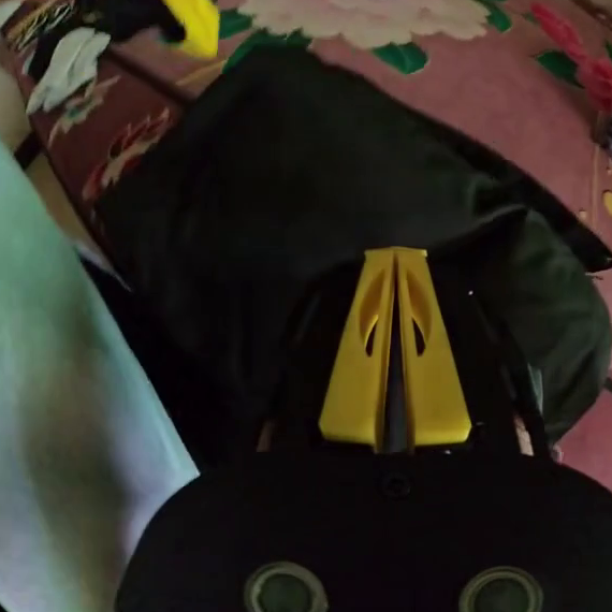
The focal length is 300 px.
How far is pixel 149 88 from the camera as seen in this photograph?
374 millimetres

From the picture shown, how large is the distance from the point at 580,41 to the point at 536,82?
452 millimetres

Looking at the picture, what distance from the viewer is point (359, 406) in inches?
2.69

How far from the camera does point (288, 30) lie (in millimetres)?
395

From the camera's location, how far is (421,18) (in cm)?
39.5

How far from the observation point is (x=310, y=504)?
0.05 meters

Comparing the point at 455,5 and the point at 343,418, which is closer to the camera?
the point at 343,418

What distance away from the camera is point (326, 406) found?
0.229ft

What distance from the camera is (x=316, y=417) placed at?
0.226 feet

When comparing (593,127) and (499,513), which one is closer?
(499,513)

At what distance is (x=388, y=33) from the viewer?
0.39 m

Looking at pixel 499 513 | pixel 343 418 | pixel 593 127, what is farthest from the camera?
pixel 593 127

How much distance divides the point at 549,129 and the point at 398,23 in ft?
1.19

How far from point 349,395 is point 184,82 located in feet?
1.66

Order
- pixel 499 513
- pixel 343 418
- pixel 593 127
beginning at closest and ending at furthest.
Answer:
1. pixel 499 513
2. pixel 343 418
3. pixel 593 127

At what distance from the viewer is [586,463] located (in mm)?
241

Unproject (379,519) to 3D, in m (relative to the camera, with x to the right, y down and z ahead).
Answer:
(0.010, 0.037, 0.045)

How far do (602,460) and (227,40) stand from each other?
0.87 meters

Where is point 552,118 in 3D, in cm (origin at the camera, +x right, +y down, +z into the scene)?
(41.5, -32.3, 32.9)

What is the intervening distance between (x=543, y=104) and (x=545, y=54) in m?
0.24

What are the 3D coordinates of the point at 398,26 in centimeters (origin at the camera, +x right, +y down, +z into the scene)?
(14.0, -52.7, 39.0)

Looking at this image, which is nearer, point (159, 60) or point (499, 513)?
point (499, 513)

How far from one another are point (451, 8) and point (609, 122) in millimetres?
450
